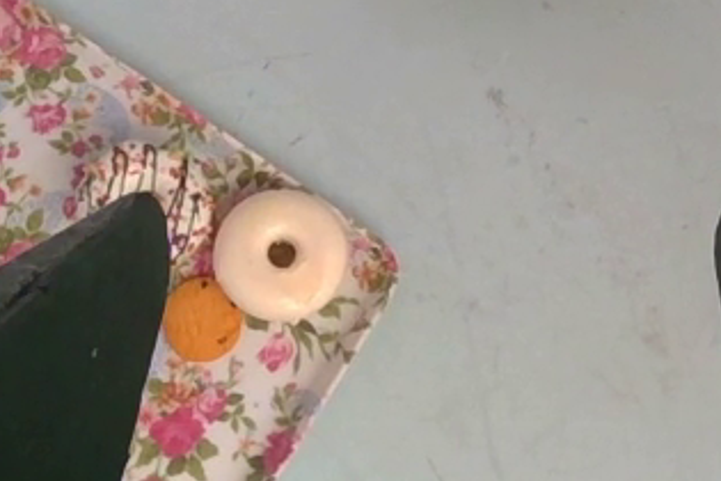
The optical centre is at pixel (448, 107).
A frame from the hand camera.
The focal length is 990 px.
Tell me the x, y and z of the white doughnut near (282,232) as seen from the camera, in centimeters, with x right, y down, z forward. -8.6, 6.5, 51.4
